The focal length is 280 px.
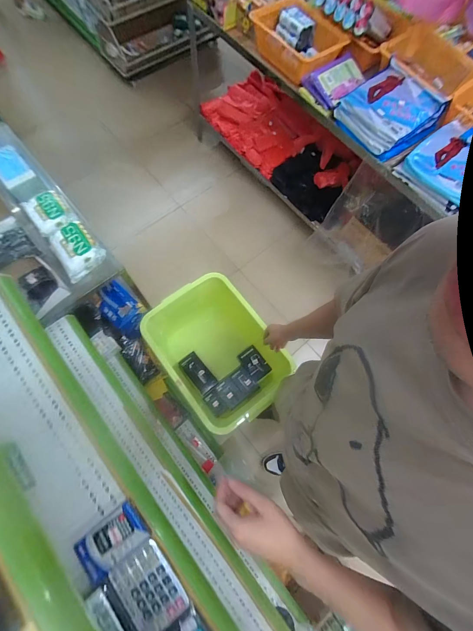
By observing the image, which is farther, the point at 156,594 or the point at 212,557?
the point at 212,557

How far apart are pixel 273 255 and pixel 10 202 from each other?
1.273 meters

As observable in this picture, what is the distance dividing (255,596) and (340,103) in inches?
61.93

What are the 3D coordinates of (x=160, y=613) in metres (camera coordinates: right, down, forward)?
(-0.117, 0.456, 0.434)

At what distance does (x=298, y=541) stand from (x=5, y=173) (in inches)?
50.64

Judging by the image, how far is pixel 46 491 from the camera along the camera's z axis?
0.481m

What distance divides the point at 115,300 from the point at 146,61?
1.828 m

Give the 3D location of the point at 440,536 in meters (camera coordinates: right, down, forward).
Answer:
(0.171, 0.185, 0.238)

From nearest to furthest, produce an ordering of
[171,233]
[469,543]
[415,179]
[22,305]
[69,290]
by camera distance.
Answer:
1. [469,543]
2. [22,305]
3. [69,290]
4. [415,179]
5. [171,233]

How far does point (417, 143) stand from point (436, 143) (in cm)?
7.4

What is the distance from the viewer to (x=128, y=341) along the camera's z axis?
4.349 ft

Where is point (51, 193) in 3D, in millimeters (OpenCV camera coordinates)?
(-588, -389, 903)

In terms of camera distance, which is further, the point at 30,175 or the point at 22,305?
the point at 30,175

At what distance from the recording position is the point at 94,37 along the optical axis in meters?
1.850

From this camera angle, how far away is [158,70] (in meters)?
2.095

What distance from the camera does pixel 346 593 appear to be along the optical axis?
1.198 ft

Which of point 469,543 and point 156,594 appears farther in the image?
point 156,594

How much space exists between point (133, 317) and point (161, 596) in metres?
0.899

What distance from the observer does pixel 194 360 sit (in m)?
1.142

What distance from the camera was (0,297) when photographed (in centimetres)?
58.2

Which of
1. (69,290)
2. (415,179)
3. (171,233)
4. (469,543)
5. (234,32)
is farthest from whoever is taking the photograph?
(171,233)

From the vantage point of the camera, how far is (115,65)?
193.1cm

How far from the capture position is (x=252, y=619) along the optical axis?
25.87 inches
